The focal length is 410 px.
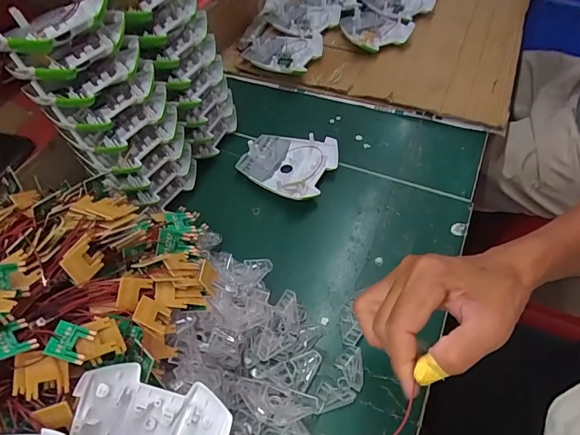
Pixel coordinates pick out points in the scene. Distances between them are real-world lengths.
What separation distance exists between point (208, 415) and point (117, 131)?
0.892 feet

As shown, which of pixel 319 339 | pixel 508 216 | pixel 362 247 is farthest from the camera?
pixel 508 216

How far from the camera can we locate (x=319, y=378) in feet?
1.192

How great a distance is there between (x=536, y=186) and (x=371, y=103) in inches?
13.88

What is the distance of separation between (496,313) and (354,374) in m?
0.150

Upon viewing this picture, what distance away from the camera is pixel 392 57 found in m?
0.648

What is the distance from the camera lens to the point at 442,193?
484 mm

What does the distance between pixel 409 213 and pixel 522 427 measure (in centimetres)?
29.9

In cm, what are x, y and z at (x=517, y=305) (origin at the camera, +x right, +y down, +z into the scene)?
(14.5, 5.6, 26.2)

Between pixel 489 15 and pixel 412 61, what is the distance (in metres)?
0.202

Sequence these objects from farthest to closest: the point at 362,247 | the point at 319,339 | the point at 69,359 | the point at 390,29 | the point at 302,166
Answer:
the point at 390,29, the point at 302,166, the point at 362,247, the point at 319,339, the point at 69,359

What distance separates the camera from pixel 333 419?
34.5 cm

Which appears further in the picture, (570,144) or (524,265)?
(570,144)

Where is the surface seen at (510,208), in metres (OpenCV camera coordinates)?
(0.419, -0.016, 0.780)

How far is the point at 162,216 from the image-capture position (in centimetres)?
39.3

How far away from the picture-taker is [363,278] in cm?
42.1

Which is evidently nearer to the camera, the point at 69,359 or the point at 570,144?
the point at 69,359

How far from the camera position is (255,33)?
2.158 ft

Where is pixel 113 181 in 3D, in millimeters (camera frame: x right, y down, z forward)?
(-184, -38, 429)

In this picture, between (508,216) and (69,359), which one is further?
(508,216)

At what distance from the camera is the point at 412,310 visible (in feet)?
0.856

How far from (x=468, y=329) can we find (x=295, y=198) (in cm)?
26.1

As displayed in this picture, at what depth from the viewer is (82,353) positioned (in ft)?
0.934
